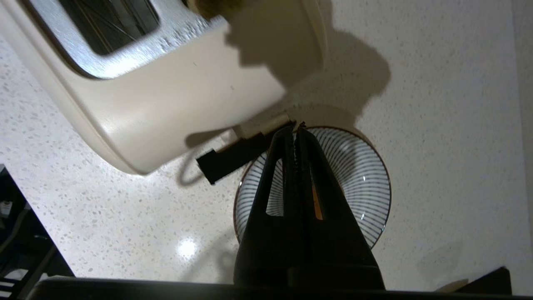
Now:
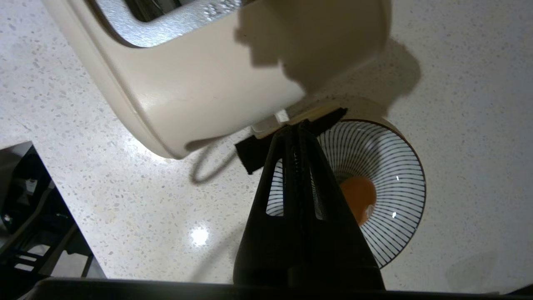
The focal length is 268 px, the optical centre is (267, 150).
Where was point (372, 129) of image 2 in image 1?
[337, 134]
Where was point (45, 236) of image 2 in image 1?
[22, 260]
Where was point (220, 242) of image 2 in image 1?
[200, 250]
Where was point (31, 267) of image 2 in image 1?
[9, 293]
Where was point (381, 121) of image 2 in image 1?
[344, 126]
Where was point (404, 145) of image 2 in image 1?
[367, 148]
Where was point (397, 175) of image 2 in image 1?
[364, 176]
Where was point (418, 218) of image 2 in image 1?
[386, 215]
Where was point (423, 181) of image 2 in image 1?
[387, 180]
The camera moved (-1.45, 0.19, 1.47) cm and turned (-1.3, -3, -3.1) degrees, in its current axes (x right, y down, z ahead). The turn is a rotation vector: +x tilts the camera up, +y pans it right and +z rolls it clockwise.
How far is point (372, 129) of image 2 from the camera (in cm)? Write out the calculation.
Same point in image 1: (337, 134)
Lens distortion: small
With the camera's turn undone = (337, 134) rotated by (1.3, 3, 3.1) degrees = (353, 132)
Parallax in x = 353 − 372 = -19 px
Pixels from centre = 353 − 267 = 86 px
Depth = (focal length × move right − pixels from centre × move ahead) ÷ parallax = (268 × (-1.45) − 86 × 1.47) ÷ (-19) = (-388.6 − 126.42) ÷ (-19) = -515.02 ÷ (-19) = 27.1 cm
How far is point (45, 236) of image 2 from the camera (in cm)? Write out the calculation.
Same point in image 1: (22, 260)
Lens distortion: small
With the camera's turn undone = (22, 260) rotated by (1.3, 3, 3.1) degrees = (43, 236)
Parallax in x = 43 − 45 = -2 px, too small to triangulate
Estimated depth ≈ 80.8 cm
